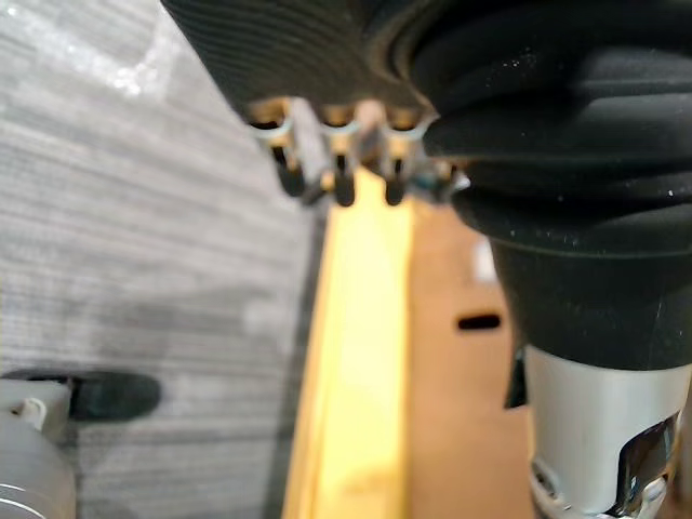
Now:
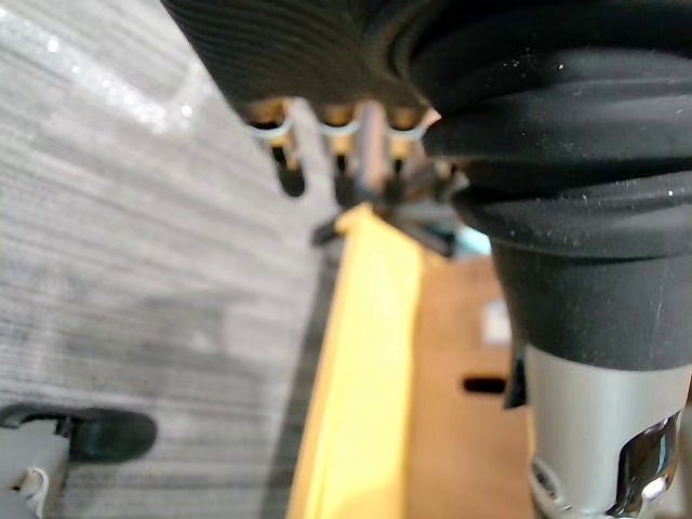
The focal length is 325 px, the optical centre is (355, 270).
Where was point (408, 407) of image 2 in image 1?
[406, 352]
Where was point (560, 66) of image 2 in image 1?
on the gripper
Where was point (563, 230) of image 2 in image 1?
on the gripper
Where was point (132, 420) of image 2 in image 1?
[135, 380]
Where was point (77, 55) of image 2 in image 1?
[38, 21]
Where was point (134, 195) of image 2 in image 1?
[112, 161]
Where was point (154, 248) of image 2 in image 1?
[138, 214]
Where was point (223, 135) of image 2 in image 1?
[198, 96]
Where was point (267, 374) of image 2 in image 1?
[267, 333]
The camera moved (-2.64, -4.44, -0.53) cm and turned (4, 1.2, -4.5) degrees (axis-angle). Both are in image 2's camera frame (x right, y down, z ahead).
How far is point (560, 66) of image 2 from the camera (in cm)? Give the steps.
In image 1: it moves with the camera, so can't triangulate
Depth by eye ≈ 4.5 cm
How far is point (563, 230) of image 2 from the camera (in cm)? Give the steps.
In image 1: it moves with the camera, so can't triangulate
Depth by eye ≈ 5.2 cm
